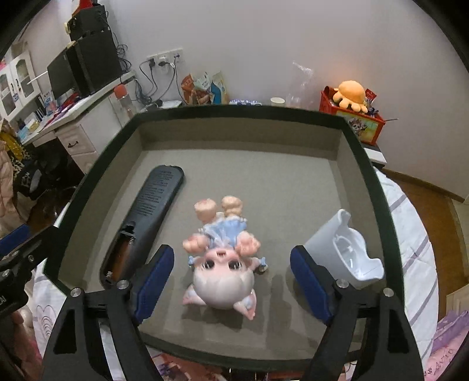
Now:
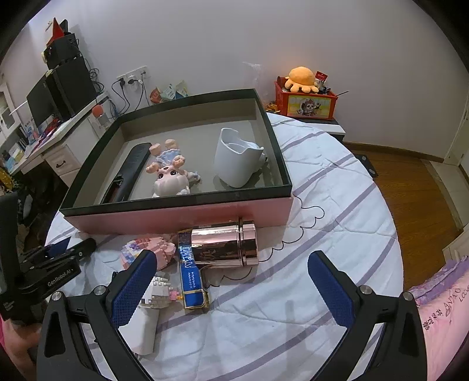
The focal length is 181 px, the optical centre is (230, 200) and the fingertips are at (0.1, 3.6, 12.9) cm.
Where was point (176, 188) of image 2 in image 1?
[236, 297]
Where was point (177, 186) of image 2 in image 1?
[240, 293]
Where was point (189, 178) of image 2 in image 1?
[254, 271]
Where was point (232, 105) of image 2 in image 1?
[303, 130]
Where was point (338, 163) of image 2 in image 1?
[417, 253]
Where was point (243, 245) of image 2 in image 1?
out of view
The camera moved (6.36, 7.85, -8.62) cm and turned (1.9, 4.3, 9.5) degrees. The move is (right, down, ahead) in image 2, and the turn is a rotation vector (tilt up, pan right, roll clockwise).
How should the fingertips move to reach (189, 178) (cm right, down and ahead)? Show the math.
Match in image 1: (254, 271)
Lens distortion: small
Without the rotation = (254, 271) rotated by (-1.9, -4.3, -9.5) degrees = (252, 273)
Parallax in y = 273 - 178 = 95 px
Pixels from centre = 273 - 200 = 73 px
Depth = (focal length * move down - pixels from centre * move ahead) / parallax = (181 * 7.85 - 73 * (-8.62)) / 95 = (1420.85 - (-629.26)) / 95 = 2050.11 / 95 = 21.6 cm
Right of the camera ~ -5.1 cm
Down from the camera ~ -2.7 cm
Offset = (right, down, depth) - fingertips = (-5.1, -2.7, 21.6) - (0.1, 3.6, 12.9) = (-5.2, -6.3, 8.7) cm
Between the fingers? no
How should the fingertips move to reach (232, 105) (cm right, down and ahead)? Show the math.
Match in image 1: (303, 130)
Lens distortion: too large to triangulate
Estimated depth ~ 29.5 cm
Right of the camera ~ 0.3 cm
Down from the camera ~ -17.3 cm
Offset = (right, down, depth) - fingertips = (0.3, -17.3, 29.5) - (0.1, 3.6, 12.9) = (0.2, -20.9, 16.6) cm
Between the fingers? no
